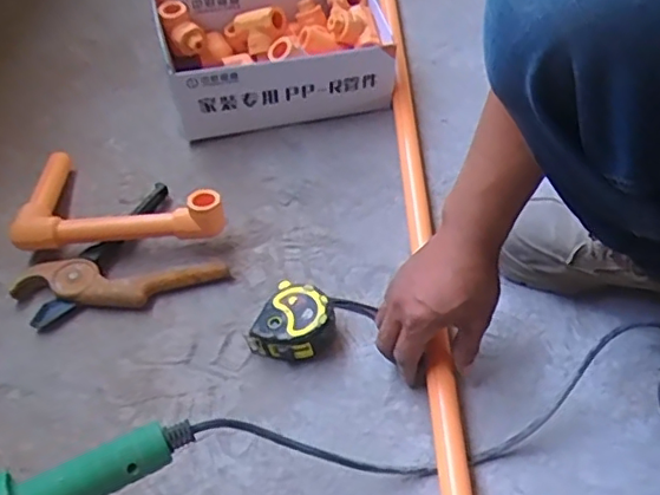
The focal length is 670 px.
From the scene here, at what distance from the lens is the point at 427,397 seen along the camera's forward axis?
24.10 inches

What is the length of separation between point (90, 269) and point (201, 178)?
20.1 cm

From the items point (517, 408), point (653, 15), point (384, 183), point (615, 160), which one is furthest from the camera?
point (384, 183)

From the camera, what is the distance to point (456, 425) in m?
0.59

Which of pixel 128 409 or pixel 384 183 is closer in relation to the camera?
pixel 128 409

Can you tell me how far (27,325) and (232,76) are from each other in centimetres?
35.0

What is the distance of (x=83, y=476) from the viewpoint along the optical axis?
0.49 meters

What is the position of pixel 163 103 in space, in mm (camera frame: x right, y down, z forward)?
(-220, -192, 903)

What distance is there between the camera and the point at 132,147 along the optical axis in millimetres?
875

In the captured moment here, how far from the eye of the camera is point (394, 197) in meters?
0.78

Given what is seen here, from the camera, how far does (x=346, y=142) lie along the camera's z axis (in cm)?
85.2

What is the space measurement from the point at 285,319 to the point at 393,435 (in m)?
0.15

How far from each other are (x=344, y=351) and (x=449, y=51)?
528mm

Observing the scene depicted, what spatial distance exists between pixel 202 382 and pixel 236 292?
105mm

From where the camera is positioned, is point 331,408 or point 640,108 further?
point 331,408

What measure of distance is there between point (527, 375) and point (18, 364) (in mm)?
484

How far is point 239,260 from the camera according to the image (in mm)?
737

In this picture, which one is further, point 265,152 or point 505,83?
point 265,152

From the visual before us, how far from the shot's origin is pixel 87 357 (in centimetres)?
65.9

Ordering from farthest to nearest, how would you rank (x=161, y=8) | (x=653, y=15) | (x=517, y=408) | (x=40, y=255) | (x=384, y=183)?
(x=161, y=8), (x=384, y=183), (x=40, y=255), (x=517, y=408), (x=653, y=15)

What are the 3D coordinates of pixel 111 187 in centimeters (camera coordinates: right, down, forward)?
(-25.4, -7.1, 79.9)

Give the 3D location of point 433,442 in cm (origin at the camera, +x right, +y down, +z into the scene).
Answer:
(9.3, 17.3, 59.1)

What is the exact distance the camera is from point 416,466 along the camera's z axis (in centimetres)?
57.9
